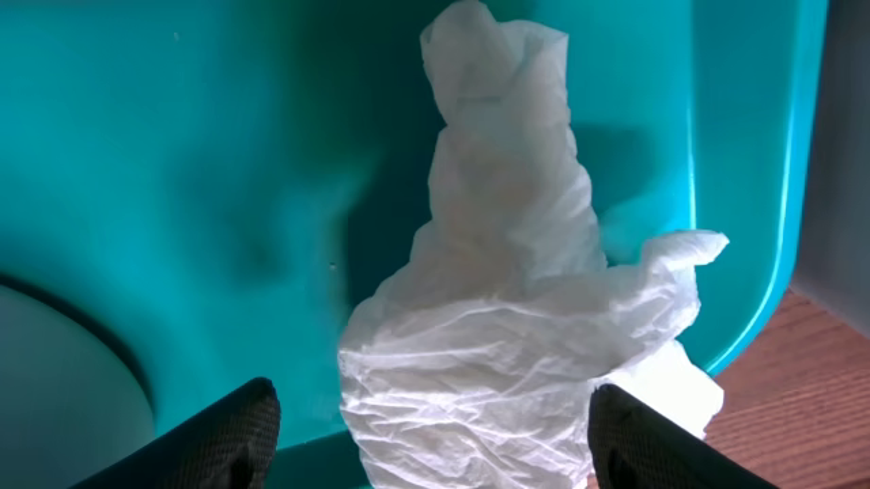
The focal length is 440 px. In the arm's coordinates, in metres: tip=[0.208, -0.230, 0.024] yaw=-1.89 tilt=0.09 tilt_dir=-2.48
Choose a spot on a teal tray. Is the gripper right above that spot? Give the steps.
Teal tray: at (222, 124)
Going straight down, the gripper lands at: (431, 391)
Error right in the image ≈ -0.043 m
Error up in the image ≈ 0.052 m
Image right, in the arm's axes = (cos(yaw), sin(yaw)) = (cos(-1.89), sin(-1.89)) = (-0.314, -0.949)
Image up, in the arm's axes = (-sin(yaw), cos(yaw)) = (0.949, -0.314)
Move = error right · image right + error up · image up = -0.043 · (-0.314, -0.949) + 0.052 · (0.949, -0.314) = (0.063, 0.024) m
Goal = tip + move = (0.208, -0.230) + (0.063, 0.024) = (0.271, -0.206) m
Distance to move = √(0.063² + 0.024²) = 0.067 m
Lined up (within 0.02 m)? 0.067 ≥ 0.02, so no
